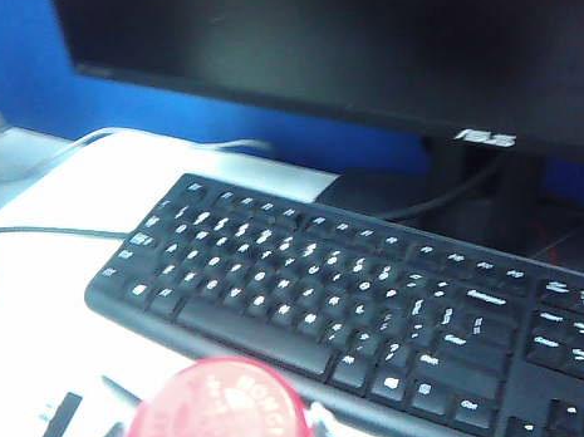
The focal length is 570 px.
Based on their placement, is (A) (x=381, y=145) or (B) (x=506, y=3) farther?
(A) (x=381, y=145)

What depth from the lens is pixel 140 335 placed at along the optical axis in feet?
1.311

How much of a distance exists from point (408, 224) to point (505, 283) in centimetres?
8.5

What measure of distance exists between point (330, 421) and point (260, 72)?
22.1cm

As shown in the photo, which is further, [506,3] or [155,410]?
[506,3]

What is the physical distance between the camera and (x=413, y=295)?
383 mm

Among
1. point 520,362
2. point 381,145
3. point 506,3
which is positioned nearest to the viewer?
point 506,3

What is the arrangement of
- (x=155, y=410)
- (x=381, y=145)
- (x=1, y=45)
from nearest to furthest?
1. (x=155, y=410)
2. (x=381, y=145)
3. (x=1, y=45)

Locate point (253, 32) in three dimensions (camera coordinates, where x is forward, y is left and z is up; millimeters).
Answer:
(349, 24, 115)

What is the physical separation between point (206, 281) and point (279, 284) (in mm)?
53

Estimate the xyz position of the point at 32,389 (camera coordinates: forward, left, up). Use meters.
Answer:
(0.367, 0.168, -0.111)

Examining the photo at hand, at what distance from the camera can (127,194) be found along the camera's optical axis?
0.529 m

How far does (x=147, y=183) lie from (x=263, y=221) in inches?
6.14

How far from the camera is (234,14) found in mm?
346

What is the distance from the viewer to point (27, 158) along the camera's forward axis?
65.4 cm

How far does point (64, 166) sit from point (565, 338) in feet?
1.525

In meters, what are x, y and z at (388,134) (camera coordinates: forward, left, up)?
(0.504, -0.085, 0.074)

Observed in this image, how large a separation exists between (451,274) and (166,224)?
0.715 ft

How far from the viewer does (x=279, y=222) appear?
44.0 centimetres

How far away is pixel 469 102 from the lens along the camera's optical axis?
324mm

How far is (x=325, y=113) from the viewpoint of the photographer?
367 millimetres

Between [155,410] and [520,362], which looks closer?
[155,410]

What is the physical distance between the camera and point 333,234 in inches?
16.85
